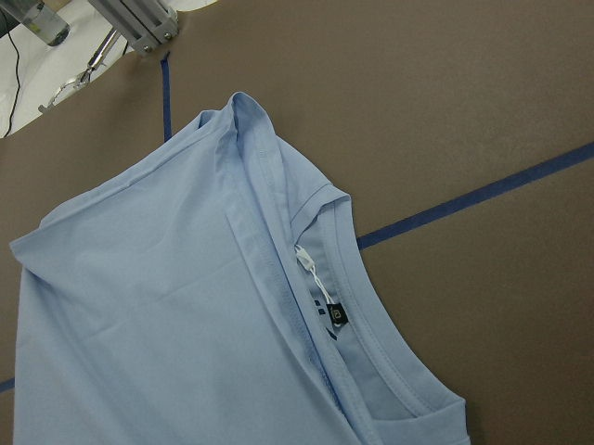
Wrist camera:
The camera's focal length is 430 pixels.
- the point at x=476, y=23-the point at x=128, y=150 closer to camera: The point at x=476, y=23.
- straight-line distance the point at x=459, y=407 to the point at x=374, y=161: 19 centimeters.
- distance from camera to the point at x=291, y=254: 32 centimeters.
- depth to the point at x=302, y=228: 34 centimeters.
